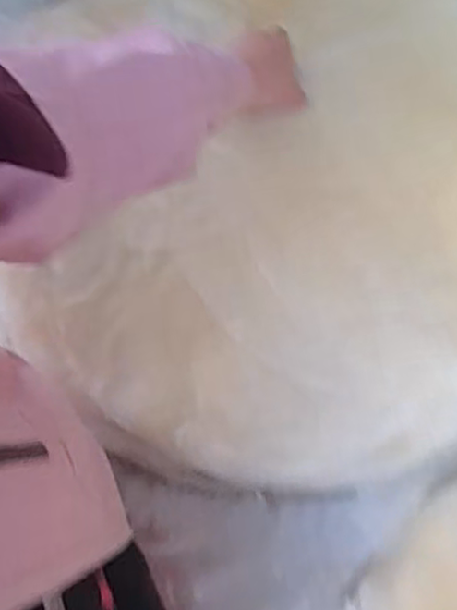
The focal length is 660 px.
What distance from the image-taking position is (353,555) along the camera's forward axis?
0.563 metres

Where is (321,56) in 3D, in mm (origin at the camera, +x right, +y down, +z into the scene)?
(93, -248, 625)

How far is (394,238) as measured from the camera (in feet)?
1.892

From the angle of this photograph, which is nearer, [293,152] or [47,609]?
[47,609]

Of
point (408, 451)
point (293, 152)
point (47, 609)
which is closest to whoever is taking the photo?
point (47, 609)

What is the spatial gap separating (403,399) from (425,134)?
0.783ft

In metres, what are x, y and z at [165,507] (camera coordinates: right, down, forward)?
(-0.051, 0.165, 0.593)

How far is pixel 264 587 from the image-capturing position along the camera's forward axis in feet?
1.861

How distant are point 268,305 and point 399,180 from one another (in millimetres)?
164

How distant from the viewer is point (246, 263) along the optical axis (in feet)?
1.951

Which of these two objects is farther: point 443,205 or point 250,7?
point 250,7

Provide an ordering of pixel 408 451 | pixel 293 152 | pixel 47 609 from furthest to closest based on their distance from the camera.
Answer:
pixel 293 152, pixel 408 451, pixel 47 609

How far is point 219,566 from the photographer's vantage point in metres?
0.576

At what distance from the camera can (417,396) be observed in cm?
54.9

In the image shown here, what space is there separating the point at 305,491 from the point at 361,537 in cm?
5.7

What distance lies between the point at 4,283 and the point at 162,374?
0.154m

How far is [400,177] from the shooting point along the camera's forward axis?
1.917 ft

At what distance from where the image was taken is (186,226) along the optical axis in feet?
1.979

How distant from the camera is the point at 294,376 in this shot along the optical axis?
1.883 ft

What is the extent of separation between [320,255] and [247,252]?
66 mm

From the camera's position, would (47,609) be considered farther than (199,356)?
No

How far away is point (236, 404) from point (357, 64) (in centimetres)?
34.1

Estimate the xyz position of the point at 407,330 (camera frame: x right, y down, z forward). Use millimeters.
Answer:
(153, 19, 562)
